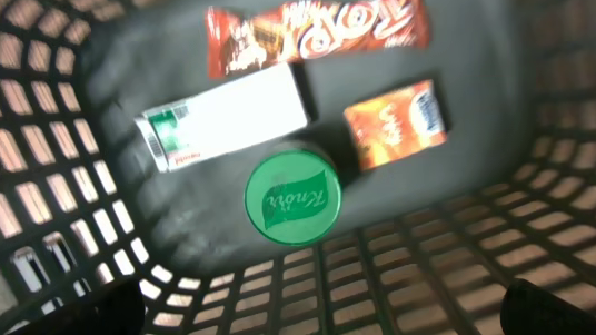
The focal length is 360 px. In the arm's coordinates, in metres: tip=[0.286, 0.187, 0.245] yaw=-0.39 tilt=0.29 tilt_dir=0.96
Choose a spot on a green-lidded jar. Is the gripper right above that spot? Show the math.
Green-lidded jar: pixel (294, 190)
Where the gripper would land: (309, 185)
Gap right in the picture ≈ -0.010 m
Gap up in the picture ≈ -0.004 m
Picture right, in the arm's axes = (cos(yaw), sin(yaw)) = (cos(-0.39), sin(-0.39)) = (0.925, -0.380)
Picture up, in the arm's axes = (-sin(yaw), cos(yaw)) = (0.380, 0.925)
Move = gap right × picture right + gap up × picture up = -0.010 × (0.925, -0.380) + (-0.004) × (0.380, 0.925) = (-0.011, 0.000) m
Goal = tip + move = (0.286, 0.187) + (-0.011, 0.000) = (0.275, 0.187) m
Length of the move = √((-0.011)² + 0.000²) = 0.011 m
Lined up (within 0.02 m)? 0.011 < 0.02, so yes
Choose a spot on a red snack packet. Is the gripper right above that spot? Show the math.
Red snack packet: pixel (314, 27)
Where the gripper would land: (309, 185)
Gap right in the picture ≈ 0.004 m
Gap up in the picture ≈ 0.111 m
Picture right, in the arm's axes = (cos(yaw), sin(yaw)) = (cos(-0.39), sin(-0.39)) = (0.925, -0.380)
Picture up, in the arm's axes = (-sin(yaw), cos(yaw)) = (0.380, 0.925)
Move = gap right × picture right + gap up × picture up = 0.004 × (0.925, -0.380) + 0.111 × (0.380, 0.925) = (0.046, 0.101) m
Goal = tip + move = (0.286, 0.187) + (0.046, 0.101) = (0.332, 0.288) m
Length of the move = √(0.046² + 0.101²) = 0.111 m
Lined up (within 0.02 m)? 0.111 ≥ 0.02, so no
